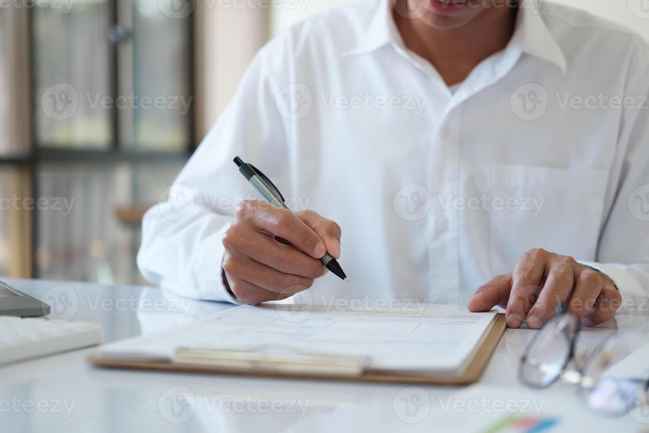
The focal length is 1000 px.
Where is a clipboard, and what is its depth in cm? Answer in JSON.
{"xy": [306, 365], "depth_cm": 55.9}
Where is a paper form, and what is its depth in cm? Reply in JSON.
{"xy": [326, 336], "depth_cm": 62.1}
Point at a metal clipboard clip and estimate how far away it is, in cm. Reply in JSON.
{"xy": [273, 362], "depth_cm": 56.2}
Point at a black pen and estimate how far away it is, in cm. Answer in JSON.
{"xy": [280, 202], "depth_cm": 81.2}
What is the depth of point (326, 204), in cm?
103.6
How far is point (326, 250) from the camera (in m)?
0.745
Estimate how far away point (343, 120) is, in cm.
104.0
